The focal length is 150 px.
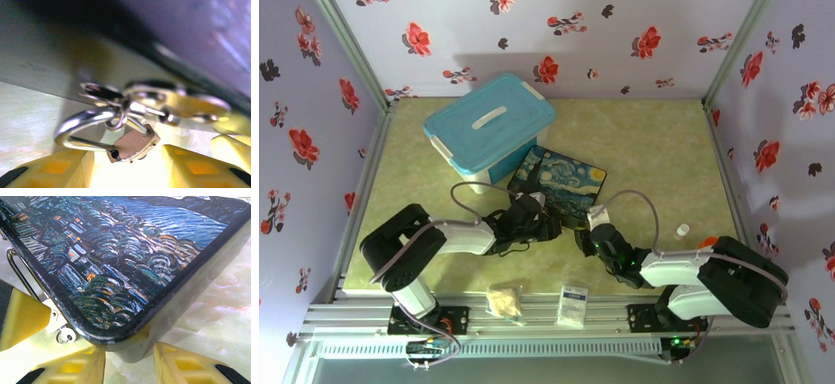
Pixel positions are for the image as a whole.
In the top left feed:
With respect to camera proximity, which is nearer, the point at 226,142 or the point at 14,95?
the point at 14,95

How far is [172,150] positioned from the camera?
0.256 ft

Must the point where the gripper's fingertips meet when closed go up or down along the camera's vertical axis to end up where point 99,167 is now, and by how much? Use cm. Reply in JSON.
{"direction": "down", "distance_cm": 1.9}

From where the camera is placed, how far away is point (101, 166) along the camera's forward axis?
0.334ft

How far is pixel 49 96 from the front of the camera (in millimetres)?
86

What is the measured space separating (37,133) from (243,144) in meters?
0.13

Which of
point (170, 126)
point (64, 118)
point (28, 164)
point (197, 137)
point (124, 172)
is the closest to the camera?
point (28, 164)

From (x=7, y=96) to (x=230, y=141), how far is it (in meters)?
0.14

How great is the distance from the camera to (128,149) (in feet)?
0.31

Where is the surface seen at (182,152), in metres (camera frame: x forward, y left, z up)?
(0.077, -0.028, -0.029)

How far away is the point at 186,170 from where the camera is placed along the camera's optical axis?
0.200 feet

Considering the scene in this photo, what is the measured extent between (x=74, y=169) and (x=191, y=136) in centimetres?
13.5

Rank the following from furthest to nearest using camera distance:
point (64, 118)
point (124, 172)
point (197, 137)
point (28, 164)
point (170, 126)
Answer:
point (197, 137) > point (170, 126) > point (124, 172) > point (64, 118) > point (28, 164)

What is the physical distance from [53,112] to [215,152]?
11.8cm

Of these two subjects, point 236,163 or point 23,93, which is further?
point 236,163

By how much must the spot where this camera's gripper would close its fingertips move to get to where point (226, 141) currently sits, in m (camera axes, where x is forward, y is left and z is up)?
(0.012, -0.070, -0.004)

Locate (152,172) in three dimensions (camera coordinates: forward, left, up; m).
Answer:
(0.127, -0.022, -0.065)

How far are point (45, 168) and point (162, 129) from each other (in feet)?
0.32

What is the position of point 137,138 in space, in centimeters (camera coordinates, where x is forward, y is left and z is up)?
(9.5, -0.7, -2.7)

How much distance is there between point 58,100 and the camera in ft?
0.29

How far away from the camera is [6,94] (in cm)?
7.5

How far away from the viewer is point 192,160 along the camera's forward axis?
7.0cm

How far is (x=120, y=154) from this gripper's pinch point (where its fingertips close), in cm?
0.9

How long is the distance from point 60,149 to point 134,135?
0.04 metres

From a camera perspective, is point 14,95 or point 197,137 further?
point 197,137

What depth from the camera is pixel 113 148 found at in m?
0.10

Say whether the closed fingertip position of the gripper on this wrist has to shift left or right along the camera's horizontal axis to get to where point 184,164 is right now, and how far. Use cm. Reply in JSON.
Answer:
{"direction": "right", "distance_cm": 2.4}
